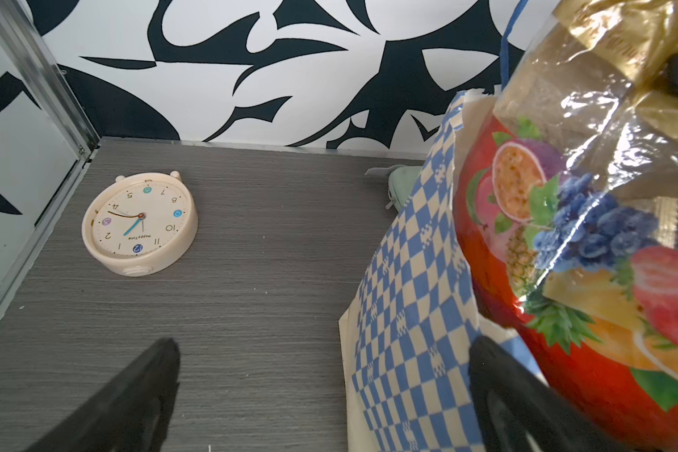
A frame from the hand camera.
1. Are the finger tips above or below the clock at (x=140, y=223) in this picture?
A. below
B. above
A
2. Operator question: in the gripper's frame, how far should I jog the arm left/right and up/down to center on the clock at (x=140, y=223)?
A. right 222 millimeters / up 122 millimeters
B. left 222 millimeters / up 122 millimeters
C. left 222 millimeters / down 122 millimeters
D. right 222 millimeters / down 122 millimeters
C
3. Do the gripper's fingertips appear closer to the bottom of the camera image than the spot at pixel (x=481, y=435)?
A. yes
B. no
B
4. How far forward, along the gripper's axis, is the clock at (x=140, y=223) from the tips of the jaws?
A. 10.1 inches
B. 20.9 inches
A
